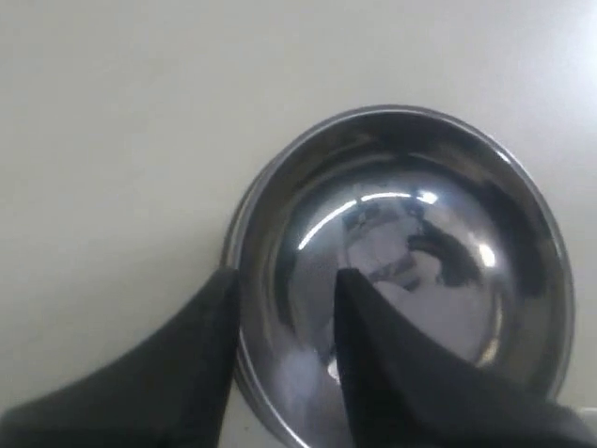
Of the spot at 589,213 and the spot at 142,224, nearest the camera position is the spot at 142,224.
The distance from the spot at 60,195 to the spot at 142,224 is 3.9 cm.
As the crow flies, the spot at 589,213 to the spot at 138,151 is 28.4 cm.
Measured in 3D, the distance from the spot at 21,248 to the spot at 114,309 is 4.9 cm.
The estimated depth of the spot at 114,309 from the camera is 21.5 cm.
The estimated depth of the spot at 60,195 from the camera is 21.8 cm.
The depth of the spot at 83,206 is 22.0 cm.
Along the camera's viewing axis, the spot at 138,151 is 23.2 cm out.
